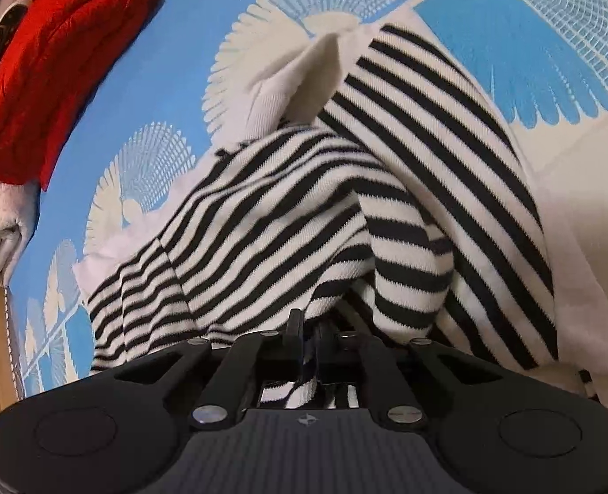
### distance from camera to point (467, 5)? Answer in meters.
About 0.182 m

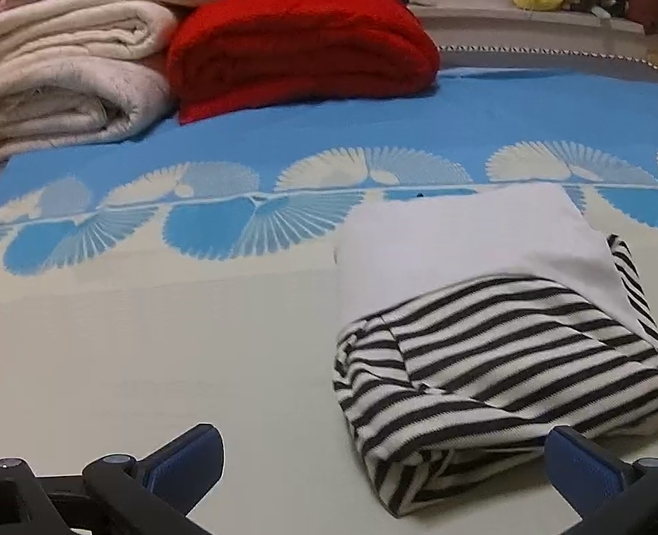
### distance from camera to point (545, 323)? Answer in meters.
About 0.313 m

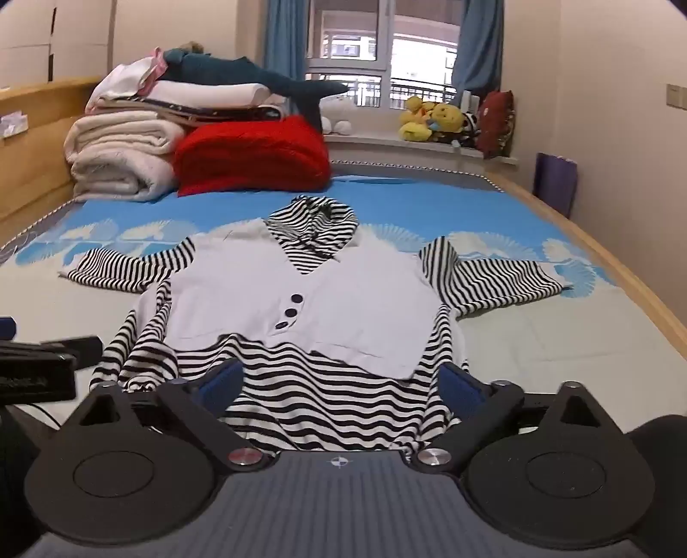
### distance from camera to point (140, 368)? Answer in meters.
About 0.341 m

